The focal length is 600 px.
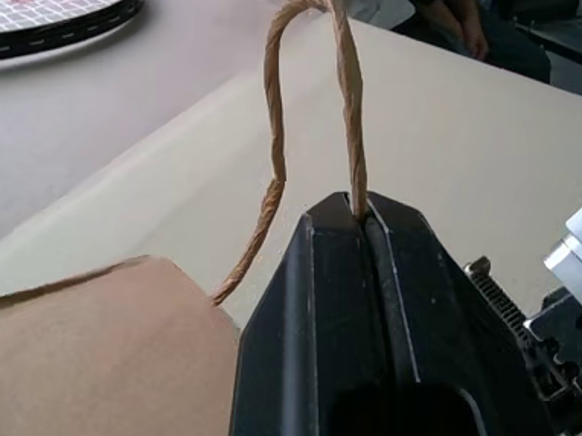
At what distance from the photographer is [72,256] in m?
0.283

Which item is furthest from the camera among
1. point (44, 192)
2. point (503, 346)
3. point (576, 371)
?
point (44, 192)

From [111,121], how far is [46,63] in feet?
0.275

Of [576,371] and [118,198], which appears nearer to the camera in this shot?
[576,371]

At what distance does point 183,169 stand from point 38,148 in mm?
82

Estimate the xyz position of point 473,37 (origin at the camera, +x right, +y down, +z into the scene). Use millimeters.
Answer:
(379, -377, 1221)

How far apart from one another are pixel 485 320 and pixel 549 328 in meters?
0.136

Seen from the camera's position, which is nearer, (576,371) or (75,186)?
(576,371)

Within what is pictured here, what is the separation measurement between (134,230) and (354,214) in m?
0.234

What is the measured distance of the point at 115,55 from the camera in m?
0.438

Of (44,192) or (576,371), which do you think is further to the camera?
(44,192)

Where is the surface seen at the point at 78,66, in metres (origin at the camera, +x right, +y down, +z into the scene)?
(-0.149, -0.106, 0.417)

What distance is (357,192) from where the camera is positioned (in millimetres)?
92

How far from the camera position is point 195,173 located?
35.0cm

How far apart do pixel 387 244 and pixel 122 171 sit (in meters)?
0.286

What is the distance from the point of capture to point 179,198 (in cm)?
32.9

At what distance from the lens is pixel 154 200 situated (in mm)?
324

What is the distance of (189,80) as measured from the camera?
431 mm

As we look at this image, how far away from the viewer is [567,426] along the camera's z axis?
0.189 m

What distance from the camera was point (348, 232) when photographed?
7.9cm

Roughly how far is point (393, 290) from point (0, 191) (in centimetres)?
28.8

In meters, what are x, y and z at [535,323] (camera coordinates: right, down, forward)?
(0.078, 0.034, 0.192)

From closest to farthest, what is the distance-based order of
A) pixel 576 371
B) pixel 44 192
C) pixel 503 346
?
pixel 503 346 → pixel 576 371 → pixel 44 192
